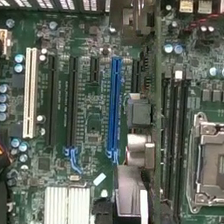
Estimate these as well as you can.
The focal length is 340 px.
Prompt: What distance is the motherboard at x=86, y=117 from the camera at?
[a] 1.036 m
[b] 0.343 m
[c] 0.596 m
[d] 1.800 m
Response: [b] 0.343 m

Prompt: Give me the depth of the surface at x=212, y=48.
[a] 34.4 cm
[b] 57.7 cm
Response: [a] 34.4 cm

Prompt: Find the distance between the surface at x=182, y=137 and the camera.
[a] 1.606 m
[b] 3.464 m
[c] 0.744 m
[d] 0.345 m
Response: [d] 0.345 m

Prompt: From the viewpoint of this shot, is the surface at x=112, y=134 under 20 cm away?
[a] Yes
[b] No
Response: [b] No

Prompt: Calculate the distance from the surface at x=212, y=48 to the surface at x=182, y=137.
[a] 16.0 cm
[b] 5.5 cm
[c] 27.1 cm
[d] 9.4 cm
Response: [d] 9.4 cm

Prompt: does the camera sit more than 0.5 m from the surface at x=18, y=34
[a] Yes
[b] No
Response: [b] No

